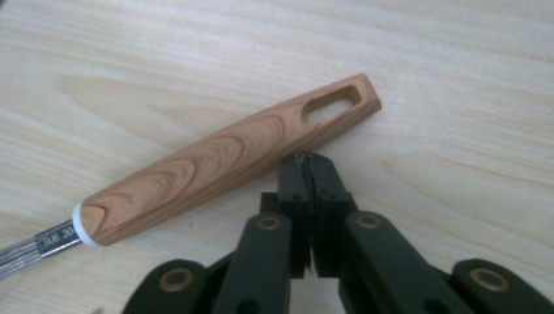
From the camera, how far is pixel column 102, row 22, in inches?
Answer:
About 5.2 in.
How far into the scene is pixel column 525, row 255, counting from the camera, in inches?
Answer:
About 4.9 in.
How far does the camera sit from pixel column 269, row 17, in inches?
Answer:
About 4.9 in.
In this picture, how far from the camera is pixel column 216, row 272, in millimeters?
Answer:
About 61 mm.
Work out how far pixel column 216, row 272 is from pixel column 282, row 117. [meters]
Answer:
About 0.072 m.
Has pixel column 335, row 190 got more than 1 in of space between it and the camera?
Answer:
Yes.
